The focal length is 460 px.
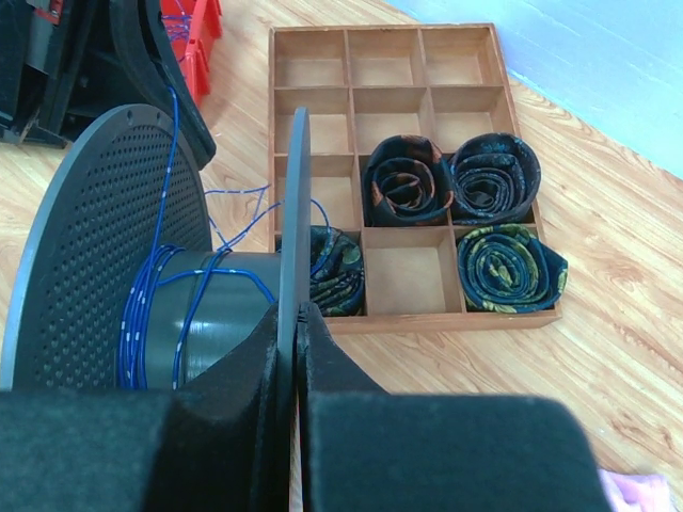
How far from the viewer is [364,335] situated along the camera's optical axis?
0.446m

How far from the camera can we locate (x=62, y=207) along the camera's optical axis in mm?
118

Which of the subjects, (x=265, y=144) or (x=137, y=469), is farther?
(x=265, y=144)

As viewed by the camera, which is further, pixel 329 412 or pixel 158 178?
pixel 158 178

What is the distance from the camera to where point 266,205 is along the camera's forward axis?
491 mm

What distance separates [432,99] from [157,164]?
15.19 inches

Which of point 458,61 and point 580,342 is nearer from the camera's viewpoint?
point 580,342

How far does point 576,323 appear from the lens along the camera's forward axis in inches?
18.27

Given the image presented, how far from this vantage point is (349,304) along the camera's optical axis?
1.342 ft

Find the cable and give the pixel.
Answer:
[147, 309]

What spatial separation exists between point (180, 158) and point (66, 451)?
185 millimetres

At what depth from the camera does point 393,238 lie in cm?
45.3

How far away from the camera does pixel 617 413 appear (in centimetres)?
43.6

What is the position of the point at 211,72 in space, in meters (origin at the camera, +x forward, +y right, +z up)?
(0.551, -0.160, 0.226)

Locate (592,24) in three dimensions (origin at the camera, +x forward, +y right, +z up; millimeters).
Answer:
(471, 252, 233)

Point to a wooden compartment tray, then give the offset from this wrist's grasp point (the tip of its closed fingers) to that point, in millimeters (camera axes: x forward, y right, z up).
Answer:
(443, 320), offset (259, 103, -38)

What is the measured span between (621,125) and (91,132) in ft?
1.866

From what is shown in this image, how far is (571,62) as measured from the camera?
51.4 cm

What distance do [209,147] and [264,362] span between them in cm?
19.8
